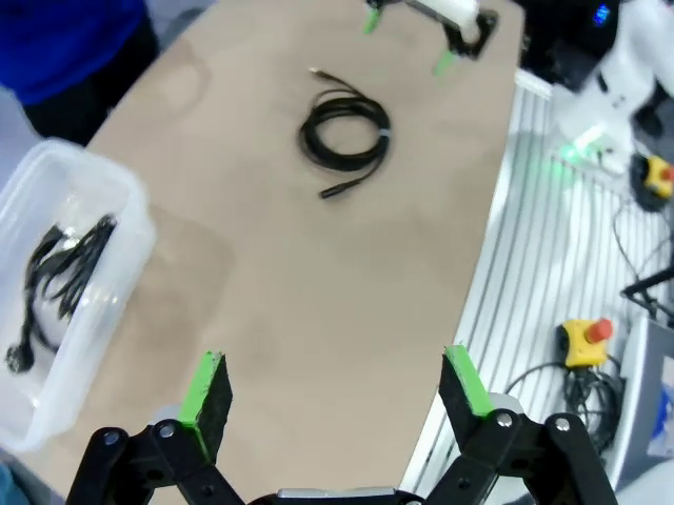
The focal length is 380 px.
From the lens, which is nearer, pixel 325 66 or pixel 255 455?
pixel 255 455

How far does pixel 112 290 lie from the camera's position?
362 mm

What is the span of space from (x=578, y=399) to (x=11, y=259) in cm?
89.5

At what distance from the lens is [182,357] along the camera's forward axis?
1.351 ft

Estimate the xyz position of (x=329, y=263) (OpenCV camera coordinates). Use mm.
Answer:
(-8, 5, 460)

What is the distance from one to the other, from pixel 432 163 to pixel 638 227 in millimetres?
600

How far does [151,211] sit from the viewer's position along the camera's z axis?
46.4cm

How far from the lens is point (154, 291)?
0.433 m

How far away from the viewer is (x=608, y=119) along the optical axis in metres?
0.617

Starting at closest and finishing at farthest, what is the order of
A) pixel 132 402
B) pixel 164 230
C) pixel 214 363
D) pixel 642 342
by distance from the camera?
pixel 214 363 → pixel 132 402 → pixel 164 230 → pixel 642 342

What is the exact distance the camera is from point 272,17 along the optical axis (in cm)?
59.9

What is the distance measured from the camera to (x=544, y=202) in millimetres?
680

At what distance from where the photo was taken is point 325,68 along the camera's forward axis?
0.560m

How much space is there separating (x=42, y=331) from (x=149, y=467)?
44.3cm

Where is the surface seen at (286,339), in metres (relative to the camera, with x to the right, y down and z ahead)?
(-0.055, 0.091, 0.428)

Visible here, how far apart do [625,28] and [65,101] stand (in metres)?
1.103

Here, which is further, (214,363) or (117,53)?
(117,53)
